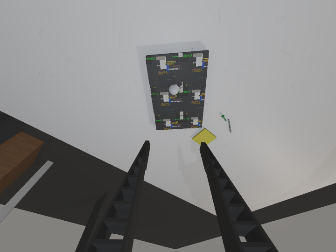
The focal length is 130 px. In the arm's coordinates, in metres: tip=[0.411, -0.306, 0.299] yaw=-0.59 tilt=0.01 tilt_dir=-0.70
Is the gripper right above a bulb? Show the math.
Bulb: pixel (175, 88)
Going straight down, the gripper lands at: (170, 78)
Error right in the image ≈ 0.011 m
Error up in the image ≈ -0.017 m
Image right, in the arm's axes = (cos(yaw), sin(yaw)) = (cos(-0.59), sin(-0.59)) = (0.831, -0.556)
Image up, in the arm's axes = (-sin(yaw), cos(yaw)) = (0.556, 0.831)
Move = error right × image right + error up × image up = 0.011 × (0.831, -0.556) + (-0.017) × (0.556, 0.831) = (0.000, -0.020) m
Target = tip + move = (0.411, -0.306) + (0.000, -0.020) = (0.411, -0.326) m
Length of the move = √(0.000² + (-0.020)²) = 0.02000 m
Lined up (within 0.02 m)? 0.02000 ≥ 0.02, so no
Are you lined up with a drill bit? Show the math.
Drill bit: pixel (229, 126)
Going straight down, the gripper lands at: (170, 78)
Error right in the image ≈ 0.212 m
Error up in the image ≈ -0.155 m
Image right, in the arm's axes = (cos(yaw), sin(yaw)) = (cos(-0.59), sin(-0.59)) = (0.831, -0.556)
Image up, in the arm's axes = (-sin(yaw), cos(yaw)) = (0.556, 0.831)
Move = error right × image right + error up × image up = 0.212 × (0.831, -0.556) + (-0.155) × (0.556, 0.831) = (0.090, -0.247) m
Target = tip + move = (0.411, -0.306) + (0.090, -0.247) = (0.501, -0.553) m
Length of the move = √(0.090² + (-0.247)²) = 0.263 m
Lined up (within 0.02 m)? 0.263 ≥ 0.02, so no
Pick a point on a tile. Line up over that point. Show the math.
Tile: pixel (203, 137)
Going straight down, the gripper lands at: (170, 78)
Error right in the image ≈ 0.132 m
Error up in the image ≈ -0.205 m
Image right, in the arm's axes = (cos(yaw), sin(yaw)) = (cos(-0.59), sin(-0.59)) = (0.831, -0.556)
Image up, in the arm's axes = (-sin(yaw), cos(yaw)) = (0.556, 0.831)
Move = error right × image right + error up × image up = 0.132 × (0.831, -0.556) + (-0.205) × (0.556, 0.831) = (-0.004, -0.244) m
Target = tip + move = (0.411, -0.306) + (-0.004, -0.244) = (0.407, -0.550) m
Length of the move = √((-0.004)² + (-0.244)²) = 0.244 m
Lined up to begin with (within 0.02 m)? 0.244 ≥ 0.02, so no
